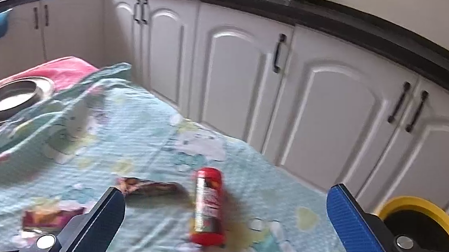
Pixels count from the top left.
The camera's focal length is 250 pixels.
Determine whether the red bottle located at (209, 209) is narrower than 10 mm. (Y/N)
N

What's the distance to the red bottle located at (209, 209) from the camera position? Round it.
Approx. 24 cm

